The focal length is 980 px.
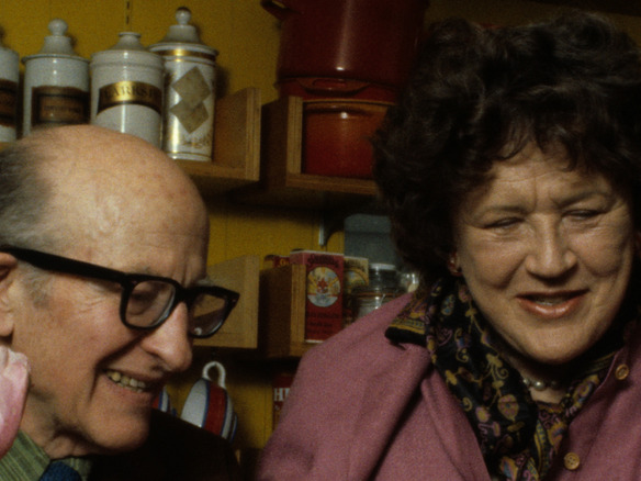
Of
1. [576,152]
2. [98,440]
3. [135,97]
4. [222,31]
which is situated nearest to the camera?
[98,440]

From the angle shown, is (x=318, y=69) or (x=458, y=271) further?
(x=318, y=69)

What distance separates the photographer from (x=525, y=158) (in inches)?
48.9

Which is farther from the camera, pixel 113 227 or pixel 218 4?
pixel 218 4

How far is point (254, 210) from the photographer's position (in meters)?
2.47

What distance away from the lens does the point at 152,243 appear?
41.0 inches

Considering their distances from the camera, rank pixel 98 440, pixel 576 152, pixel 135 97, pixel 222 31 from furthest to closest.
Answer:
pixel 222 31 → pixel 135 97 → pixel 576 152 → pixel 98 440

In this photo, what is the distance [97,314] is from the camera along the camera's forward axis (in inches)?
39.9

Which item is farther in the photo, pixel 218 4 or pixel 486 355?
pixel 218 4

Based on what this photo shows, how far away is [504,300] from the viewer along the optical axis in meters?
1.28

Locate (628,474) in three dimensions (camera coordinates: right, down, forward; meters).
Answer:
(0.39, 0.30, 1.25)

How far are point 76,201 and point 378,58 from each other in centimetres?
125

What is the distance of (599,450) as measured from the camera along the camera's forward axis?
4.20 ft

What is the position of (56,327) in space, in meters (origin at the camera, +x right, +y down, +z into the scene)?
(-0.27, 0.09, 1.02)

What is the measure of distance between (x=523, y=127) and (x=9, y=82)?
1.19 m

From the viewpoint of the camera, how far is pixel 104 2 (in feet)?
7.78

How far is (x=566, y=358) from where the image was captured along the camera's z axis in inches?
49.8

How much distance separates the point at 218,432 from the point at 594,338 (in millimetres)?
1060

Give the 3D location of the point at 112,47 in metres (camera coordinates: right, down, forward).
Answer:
(-0.44, -0.41, 2.07)

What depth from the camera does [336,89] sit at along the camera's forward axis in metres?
2.20

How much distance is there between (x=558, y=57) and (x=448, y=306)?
395 mm

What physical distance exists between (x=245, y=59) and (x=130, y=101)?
0.53m

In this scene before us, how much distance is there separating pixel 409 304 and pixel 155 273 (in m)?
0.54
